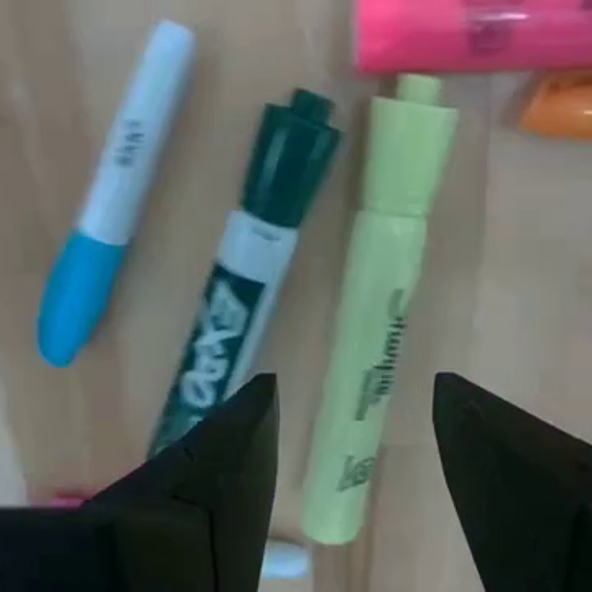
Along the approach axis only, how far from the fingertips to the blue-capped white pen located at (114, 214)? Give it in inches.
roughly 1.1 in

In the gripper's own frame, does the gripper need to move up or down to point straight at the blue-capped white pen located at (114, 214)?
up

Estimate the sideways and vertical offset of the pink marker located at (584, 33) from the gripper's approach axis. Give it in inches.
1.7 in right; 2.7 in up

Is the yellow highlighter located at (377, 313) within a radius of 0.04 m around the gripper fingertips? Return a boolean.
true

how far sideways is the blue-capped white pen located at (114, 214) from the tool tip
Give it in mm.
55 mm left

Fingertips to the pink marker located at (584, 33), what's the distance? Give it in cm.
roughly 8.3 cm

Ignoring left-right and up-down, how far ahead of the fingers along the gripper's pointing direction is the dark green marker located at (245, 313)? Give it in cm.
roughly 2.1 cm

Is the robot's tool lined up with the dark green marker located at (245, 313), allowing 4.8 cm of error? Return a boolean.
true

